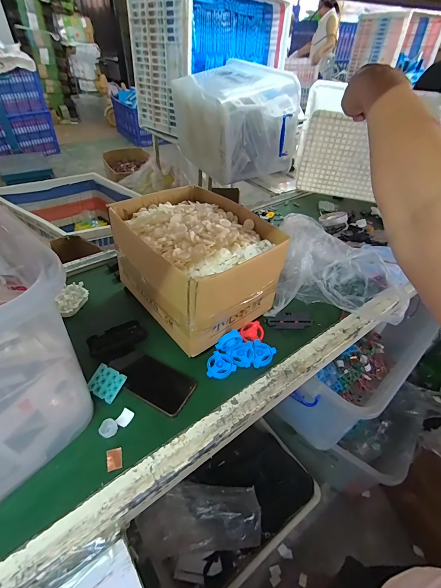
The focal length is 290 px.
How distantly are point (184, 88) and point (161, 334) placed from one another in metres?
1.081

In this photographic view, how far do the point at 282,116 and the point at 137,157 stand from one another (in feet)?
4.917

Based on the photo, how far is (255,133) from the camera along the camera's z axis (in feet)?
3.626

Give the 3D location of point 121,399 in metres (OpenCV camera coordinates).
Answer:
(-0.169, 0.181, 0.504)

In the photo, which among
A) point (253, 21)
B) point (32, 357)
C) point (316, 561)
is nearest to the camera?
point (32, 357)

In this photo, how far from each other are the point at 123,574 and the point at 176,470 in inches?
4.76

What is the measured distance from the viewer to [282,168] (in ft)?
4.199

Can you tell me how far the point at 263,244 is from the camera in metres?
0.564

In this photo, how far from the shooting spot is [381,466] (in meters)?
0.885

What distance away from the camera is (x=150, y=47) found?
1.424 meters

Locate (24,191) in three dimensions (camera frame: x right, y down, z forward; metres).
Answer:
(-1.094, -0.573, 1.638)

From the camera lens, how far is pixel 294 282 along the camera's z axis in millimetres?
715

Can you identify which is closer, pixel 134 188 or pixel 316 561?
pixel 316 561

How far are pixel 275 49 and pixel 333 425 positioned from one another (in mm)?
2118

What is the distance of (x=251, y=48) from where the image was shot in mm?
1765

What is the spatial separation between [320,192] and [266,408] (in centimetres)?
93.6

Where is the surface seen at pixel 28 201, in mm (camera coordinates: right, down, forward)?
(-1108, -532, 1694)

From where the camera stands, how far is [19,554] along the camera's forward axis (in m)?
0.352

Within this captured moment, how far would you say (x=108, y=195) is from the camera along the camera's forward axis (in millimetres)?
1979

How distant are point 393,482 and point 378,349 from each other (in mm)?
374

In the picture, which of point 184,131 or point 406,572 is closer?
point 406,572

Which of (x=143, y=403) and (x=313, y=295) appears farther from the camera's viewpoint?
(x=313, y=295)

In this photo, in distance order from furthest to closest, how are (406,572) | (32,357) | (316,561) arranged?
1. (316,561)
2. (406,572)
3. (32,357)
